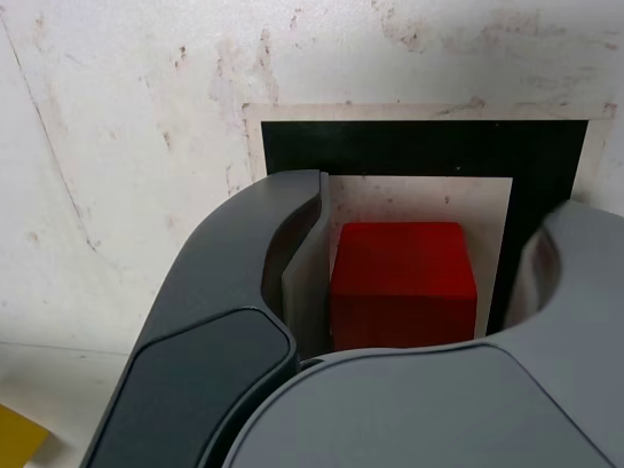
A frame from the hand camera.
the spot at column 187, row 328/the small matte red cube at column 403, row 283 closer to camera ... the spot at column 187, row 328
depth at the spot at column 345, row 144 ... 5.6 inches
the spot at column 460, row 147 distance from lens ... 5.3 inches
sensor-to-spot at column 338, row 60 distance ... 5.1 inches
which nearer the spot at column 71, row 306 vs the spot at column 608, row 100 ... the spot at column 608, row 100
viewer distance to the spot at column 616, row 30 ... 4.5 inches
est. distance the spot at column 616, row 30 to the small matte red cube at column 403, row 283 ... 3.4 inches
